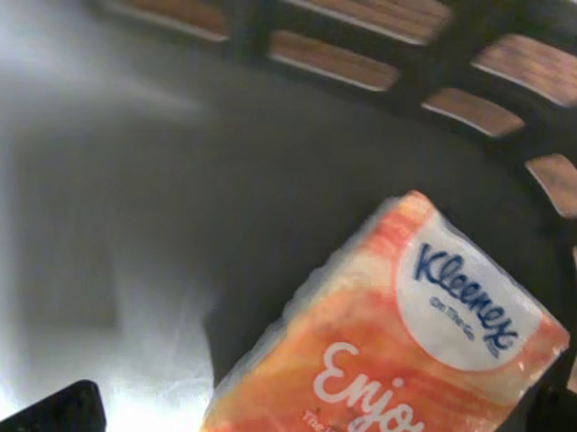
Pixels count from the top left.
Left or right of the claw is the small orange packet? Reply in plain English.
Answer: The answer is right.
